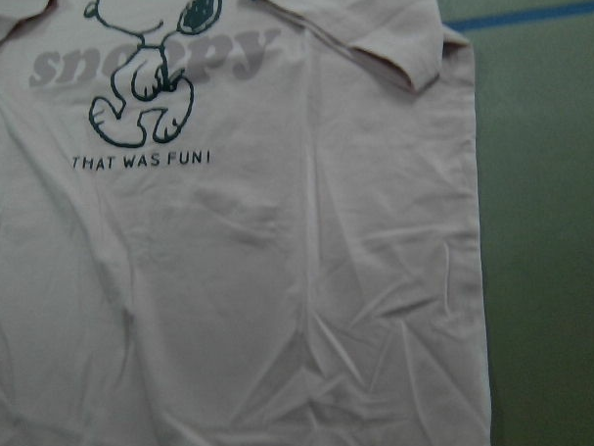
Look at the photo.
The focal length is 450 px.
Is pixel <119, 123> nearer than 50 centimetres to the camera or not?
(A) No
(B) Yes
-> B
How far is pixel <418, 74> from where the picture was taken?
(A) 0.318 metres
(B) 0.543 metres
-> A
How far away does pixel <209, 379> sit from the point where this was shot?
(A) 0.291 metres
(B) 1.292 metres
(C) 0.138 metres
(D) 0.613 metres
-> A
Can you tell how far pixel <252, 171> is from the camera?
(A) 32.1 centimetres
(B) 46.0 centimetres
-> A
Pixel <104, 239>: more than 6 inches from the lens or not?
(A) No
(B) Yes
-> B
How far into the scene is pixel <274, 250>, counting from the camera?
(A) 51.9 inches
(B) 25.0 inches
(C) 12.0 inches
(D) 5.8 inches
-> C
